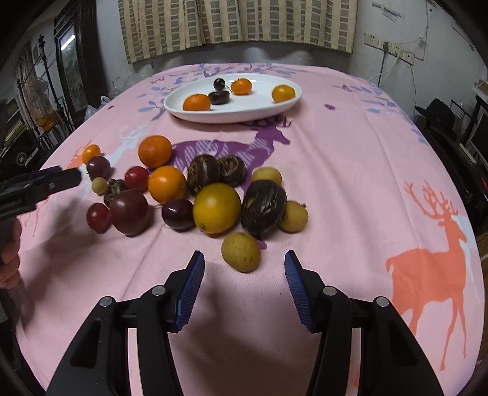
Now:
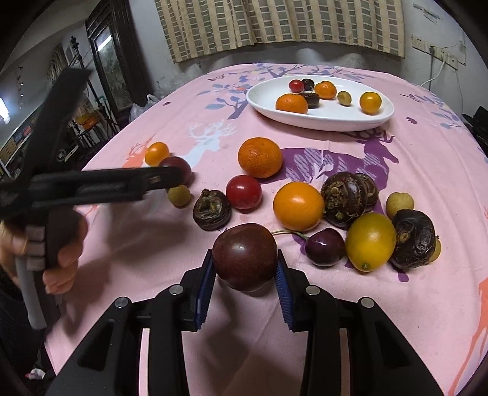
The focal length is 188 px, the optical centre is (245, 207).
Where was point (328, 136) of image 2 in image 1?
[225, 127]
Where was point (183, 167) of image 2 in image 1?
[103, 164]
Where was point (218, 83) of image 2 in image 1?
[157, 85]
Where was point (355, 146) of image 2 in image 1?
[247, 134]
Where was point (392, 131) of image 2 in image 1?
[298, 117]
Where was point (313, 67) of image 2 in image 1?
[247, 65]
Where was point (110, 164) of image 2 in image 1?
[60, 165]
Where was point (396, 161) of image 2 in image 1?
[287, 143]
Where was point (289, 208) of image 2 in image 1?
[156, 185]
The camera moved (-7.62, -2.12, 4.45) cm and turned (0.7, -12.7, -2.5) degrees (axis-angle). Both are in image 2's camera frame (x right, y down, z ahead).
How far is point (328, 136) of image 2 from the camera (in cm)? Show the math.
In image 1: (225, 127)
Lens distortion: too large to triangulate
Depth ≈ 21.5 cm
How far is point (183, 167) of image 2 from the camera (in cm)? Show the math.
In image 1: (103, 164)
Lens distortion: too large to triangulate
Depth ≈ 19.2 cm
